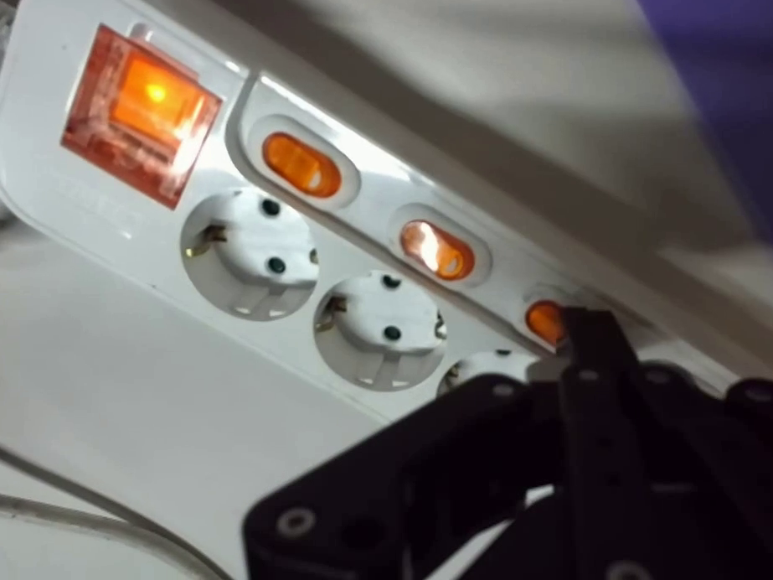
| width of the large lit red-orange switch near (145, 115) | 3.3 cm |
